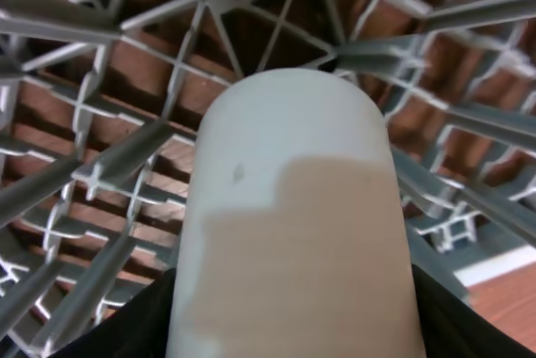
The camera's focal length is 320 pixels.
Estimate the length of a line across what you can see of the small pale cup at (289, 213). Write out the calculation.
True size ≈ 5.7 cm
Opposite edges: (186, 213), (401, 213)
Size in the image = 401 − 186 = 215 px
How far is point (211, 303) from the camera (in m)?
0.07
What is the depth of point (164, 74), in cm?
17.2
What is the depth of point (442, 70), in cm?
18.9
